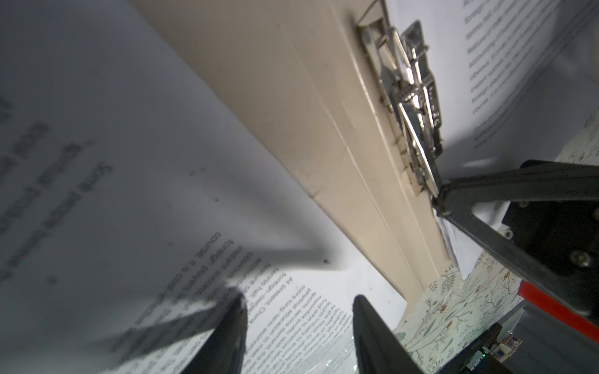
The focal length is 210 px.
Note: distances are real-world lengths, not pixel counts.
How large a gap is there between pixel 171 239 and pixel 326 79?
0.07m

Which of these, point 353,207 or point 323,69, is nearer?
point 323,69

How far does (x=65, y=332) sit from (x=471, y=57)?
6.89 inches

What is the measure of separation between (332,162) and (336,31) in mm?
39

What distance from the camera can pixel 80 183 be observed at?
0.05m

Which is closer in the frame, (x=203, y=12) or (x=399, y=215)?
(x=203, y=12)

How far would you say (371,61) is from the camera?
2.87 inches

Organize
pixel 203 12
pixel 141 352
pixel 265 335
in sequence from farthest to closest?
1. pixel 265 335
2. pixel 141 352
3. pixel 203 12

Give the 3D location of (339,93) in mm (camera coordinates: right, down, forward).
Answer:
(14, -30, 72)

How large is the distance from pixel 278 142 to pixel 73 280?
0.217 ft

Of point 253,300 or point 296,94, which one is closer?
point 296,94

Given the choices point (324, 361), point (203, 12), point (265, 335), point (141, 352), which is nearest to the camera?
point (203, 12)

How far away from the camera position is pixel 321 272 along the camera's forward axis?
102 millimetres

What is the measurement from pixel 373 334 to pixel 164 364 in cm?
7.8

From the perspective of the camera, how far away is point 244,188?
6.9cm

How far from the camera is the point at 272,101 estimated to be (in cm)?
6.4

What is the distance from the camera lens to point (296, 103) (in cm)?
6.7

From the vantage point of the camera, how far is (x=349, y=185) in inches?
3.53

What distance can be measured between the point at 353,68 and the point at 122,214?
0.264 ft

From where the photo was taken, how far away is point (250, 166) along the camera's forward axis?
0.07 metres

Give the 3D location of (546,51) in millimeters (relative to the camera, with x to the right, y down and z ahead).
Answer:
(143, -74, 124)

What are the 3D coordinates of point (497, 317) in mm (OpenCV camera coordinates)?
(349, 215, 374)

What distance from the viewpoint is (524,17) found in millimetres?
103
